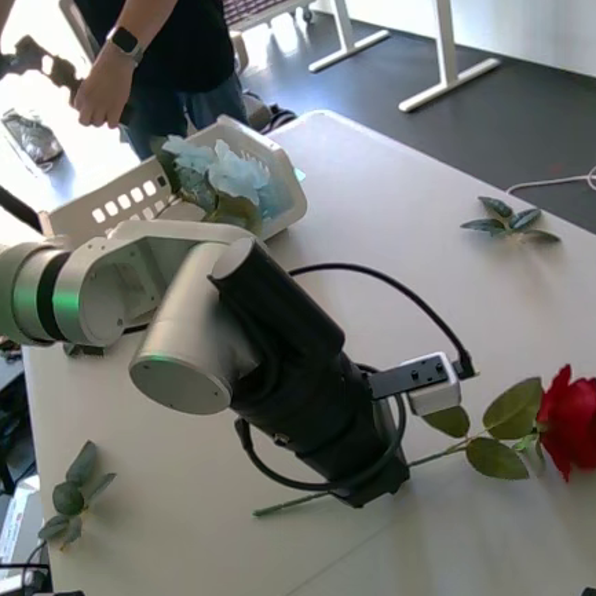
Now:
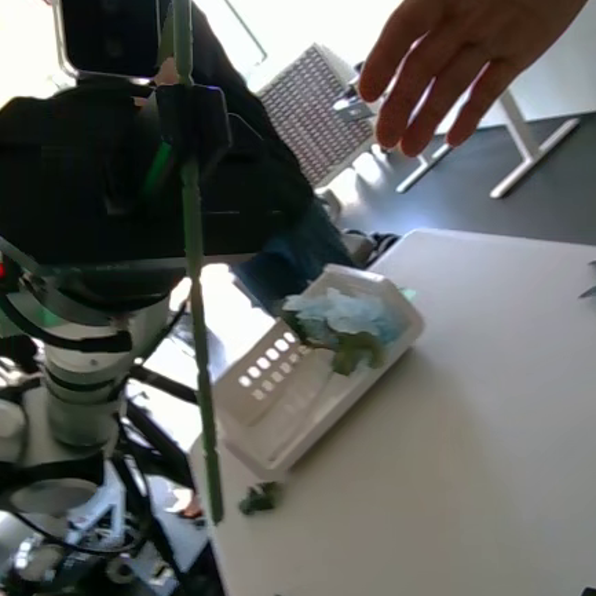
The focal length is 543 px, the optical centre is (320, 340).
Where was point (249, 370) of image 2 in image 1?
[106, 206]
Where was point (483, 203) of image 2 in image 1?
[391, 110]
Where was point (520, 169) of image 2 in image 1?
[433, 91]
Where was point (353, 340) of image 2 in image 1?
[229, 204]
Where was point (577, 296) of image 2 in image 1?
[459, 224]
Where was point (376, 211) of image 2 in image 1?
[281, 82]
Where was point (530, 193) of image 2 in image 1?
[435, 117]
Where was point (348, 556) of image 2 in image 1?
[174, 418]
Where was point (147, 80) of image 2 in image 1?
out of view
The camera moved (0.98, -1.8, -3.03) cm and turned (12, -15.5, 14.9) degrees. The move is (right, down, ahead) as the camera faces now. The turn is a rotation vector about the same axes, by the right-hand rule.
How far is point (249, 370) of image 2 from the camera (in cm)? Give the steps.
Match in image 1: (106, 206)
Lens distortion: small
With the camera's turn undone = (106, 206) rotated by (-12, 15.5, -14.9) degrees = (254, 363)
Disparity in y = 363 - 370 = -7 px, too small to triangulate
Depth by eye ≈ 105.3 cm
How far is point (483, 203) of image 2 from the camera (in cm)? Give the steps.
Match in image 1: (391, 110)
Lens distortion: small
With the camera's turn undone = (391, 110) rotated by (-12, 15.5, -14.9) degrees = (489, 196)
Disparity in y = 196 - 203 = -7 px, too small to triangulate
Depth by eye ≈ 281.2 cm
